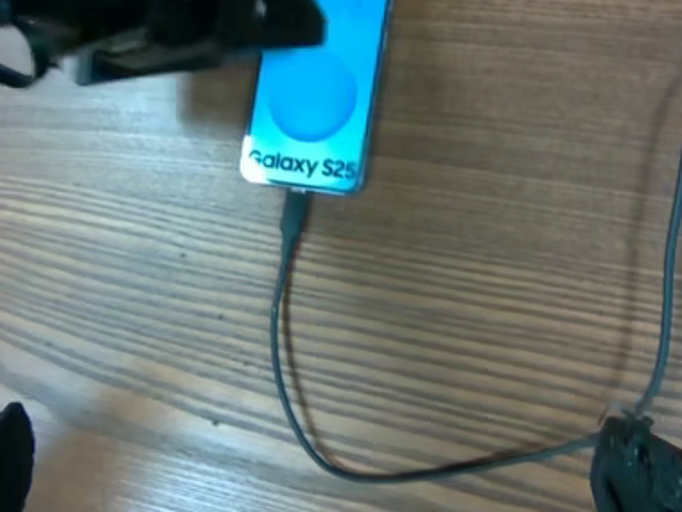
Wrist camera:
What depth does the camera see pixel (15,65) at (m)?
0.374 metres
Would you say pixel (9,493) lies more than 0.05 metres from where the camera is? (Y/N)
Y
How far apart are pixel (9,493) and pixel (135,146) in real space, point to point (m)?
0.294 metres
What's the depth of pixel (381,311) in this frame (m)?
0.317 metres
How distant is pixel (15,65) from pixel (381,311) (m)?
0.293 metres
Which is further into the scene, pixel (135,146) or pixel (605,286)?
pixel (135,146)
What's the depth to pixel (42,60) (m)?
0.265 metres
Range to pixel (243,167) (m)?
0.328 metres
